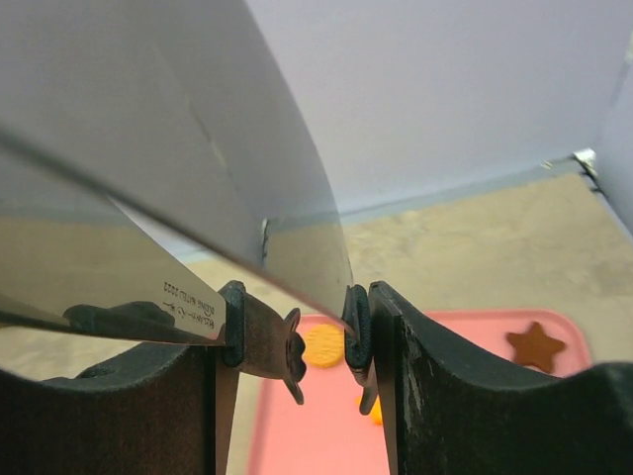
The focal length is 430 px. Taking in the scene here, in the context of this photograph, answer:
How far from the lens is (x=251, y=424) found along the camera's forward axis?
1.383ft

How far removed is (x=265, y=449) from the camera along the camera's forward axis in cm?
40.1

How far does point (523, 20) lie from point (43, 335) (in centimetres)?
67.3

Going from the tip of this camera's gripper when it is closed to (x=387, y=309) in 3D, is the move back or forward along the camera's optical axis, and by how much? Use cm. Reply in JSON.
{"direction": "back", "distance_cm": 3.4}

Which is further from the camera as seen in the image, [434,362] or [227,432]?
[227,432]

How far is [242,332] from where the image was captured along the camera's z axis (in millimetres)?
118

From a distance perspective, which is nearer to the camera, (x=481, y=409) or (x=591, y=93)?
(x=481, y=409)

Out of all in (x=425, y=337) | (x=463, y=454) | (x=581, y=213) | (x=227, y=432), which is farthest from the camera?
(x=581, y=213)

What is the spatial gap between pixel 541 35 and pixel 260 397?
0.463m

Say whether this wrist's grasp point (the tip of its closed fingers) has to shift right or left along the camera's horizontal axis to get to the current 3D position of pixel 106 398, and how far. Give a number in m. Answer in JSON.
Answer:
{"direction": "left", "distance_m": 0.021}

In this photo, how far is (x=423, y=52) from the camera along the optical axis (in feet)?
1.430

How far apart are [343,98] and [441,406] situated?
1.422ft

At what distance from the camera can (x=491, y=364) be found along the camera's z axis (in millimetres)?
76

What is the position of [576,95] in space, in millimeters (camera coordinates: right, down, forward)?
(293, -160, 486)

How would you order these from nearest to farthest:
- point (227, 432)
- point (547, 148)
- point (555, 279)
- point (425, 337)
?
point (425, 337) → point (227, 432) → point (555, 279) → point (547, 148)

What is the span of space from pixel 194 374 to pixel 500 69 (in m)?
0.478

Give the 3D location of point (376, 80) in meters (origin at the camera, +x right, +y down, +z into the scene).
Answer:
(0.063, -0.164, 0.452)

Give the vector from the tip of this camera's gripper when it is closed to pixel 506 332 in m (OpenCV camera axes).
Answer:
(0.187, 0.075, 0.264)

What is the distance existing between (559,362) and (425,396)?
0.379 meters

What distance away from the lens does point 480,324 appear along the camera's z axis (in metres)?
0.427

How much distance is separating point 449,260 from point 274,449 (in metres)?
0.270

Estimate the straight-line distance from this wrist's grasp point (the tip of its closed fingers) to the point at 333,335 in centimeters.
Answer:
31.1

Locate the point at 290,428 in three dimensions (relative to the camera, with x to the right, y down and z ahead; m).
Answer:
(-0.025, 0.183, 0.407)

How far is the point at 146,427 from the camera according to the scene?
0.060 meters

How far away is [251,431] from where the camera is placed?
0.417 meters

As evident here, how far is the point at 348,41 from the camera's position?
16.54 inches

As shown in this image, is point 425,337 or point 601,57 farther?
point 601,57
